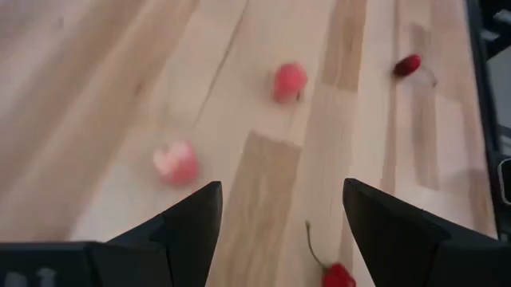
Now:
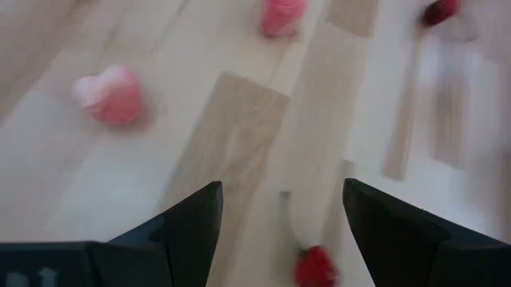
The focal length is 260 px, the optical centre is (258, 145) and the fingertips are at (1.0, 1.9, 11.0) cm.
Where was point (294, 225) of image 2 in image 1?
[316, 250]
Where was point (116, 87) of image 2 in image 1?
[181, 158]
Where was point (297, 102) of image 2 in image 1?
[307, 150]
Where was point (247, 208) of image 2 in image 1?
[280, 239]
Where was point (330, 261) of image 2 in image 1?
[348, 275]
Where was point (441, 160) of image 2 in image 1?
[422, 184]
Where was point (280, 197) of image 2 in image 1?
[305, 227]
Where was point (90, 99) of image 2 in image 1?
[165, 169]
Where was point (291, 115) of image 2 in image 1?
[303, 162]
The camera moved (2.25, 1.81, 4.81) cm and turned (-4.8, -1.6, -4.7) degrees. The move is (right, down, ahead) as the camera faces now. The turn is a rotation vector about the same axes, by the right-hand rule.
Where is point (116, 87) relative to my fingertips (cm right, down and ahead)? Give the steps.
Match in image 1: (181, 158)
Lens distortion: small
Without the rotation = (181, 158) rotated by (4.8, 1.6, 4.7) degrees = (189, 130)
Shift in x = 189 - 116 = 73 px
Pixels from centre = 189 - 258 = -69 px
Depth = (focal length * move right - pixels from centre * move ahead) / shift = (260 * 2.25 - (-69) * 4.81) / 73 = (585 - (-331.89)) / 73 = 916.89 / 73 = 12.6 cm
Right of the camera = (x - centre x) * depth / focal length = (116 - 258) * 12.6 / 260 = -6.9 cm
Down from the camera = (y - centre y) * depth / focal length = (87 - 145) * 12.6 / 260 = -2.8 cm
From the fingertips = (right, down, depth) - fingertips = (-6.9, -2.8, 12.6) - (1.0, 1.9, 11.0) = (-7.9, -4.7, 1.6) cm
Between the fingers? no
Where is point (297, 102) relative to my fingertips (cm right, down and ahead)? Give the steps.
Match in image 1: (307, 150)
Lens distortion: small
Without the rotation = (307, 150) rotated by (4.8, 1.6, 4.7) degrees = (315, 133)
Shift in y = 133 - 102 = 31 px
Pixels from centre = 133 - 145 = -12 px
Depth = (focal length * move down - pixels from centre * move ahead) / shift = (260 * 1.81 - (-12) * 4.81) / 31 = (470.6 - (-57.72)) / 31 = 528.32 / 31 = 17.0 cm
Right of the camera = (x - centre x) * depth / focal length = (297 - 258) * 17.0 / 260 = 2.5 cm
Down from the camera = (y - centre y) * depth / focal length = (102 - 145) * 17.0 / 260 = -2.8 cm
From the fingertips = (right, down, depth) - fingertips = (2.5, -2.8, 17.0) - (1.0, 1.9, 11.0) = (1.5, -4.7, 6.0) cm
Between the fingers? no
